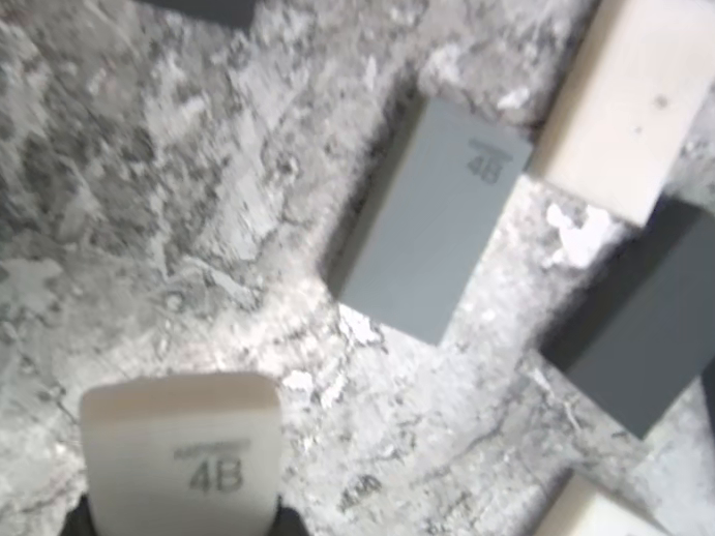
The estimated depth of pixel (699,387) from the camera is 191 mm.
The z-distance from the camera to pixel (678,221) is 169 mm.
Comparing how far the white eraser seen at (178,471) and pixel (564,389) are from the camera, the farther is pixel (564,389).
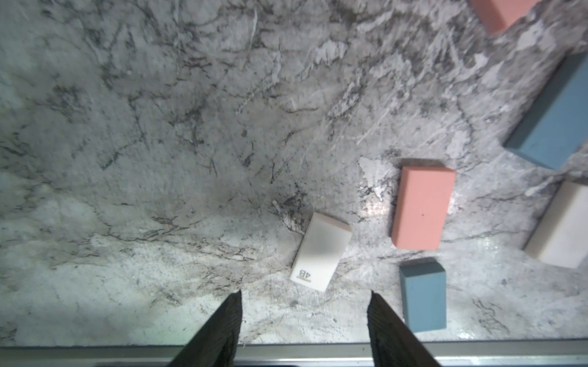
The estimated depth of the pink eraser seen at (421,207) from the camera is 112 mm.
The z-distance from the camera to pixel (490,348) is 149 mm.
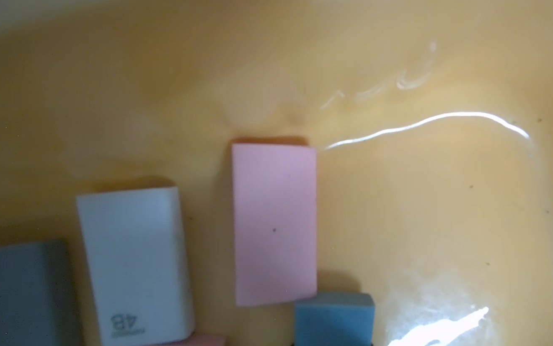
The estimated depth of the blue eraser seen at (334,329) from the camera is 75 mm.
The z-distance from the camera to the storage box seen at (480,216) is 81 mm.
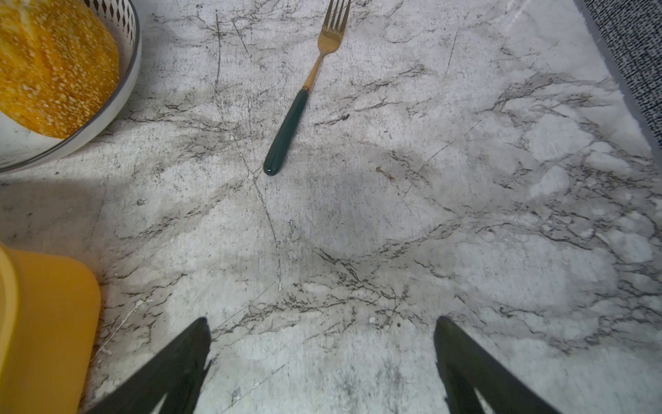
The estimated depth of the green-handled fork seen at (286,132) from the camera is 210 mm.
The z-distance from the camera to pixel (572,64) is 234 mm.
